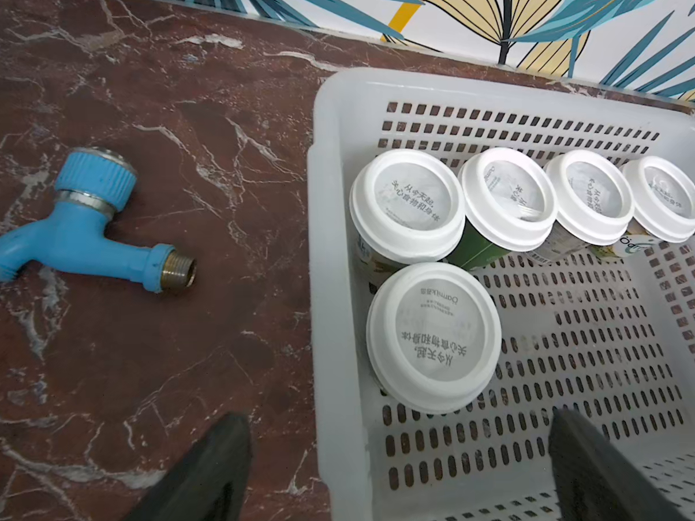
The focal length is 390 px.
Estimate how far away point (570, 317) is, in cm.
32.2
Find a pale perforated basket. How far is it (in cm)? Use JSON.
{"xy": [325, 281], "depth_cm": 17.1}
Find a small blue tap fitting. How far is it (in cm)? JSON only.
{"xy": [79, 228], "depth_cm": 22.7}
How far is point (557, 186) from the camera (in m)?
0.280
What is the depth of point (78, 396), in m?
0.209
